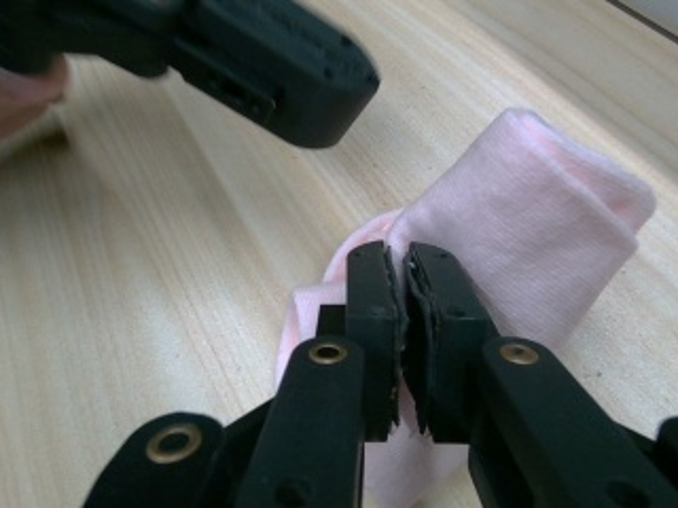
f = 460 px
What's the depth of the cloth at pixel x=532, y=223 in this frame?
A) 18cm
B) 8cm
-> B
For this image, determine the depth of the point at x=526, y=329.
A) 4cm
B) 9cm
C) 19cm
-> B
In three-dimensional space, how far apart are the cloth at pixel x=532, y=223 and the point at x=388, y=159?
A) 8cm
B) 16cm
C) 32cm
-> A
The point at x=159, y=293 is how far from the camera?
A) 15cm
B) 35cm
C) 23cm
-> A
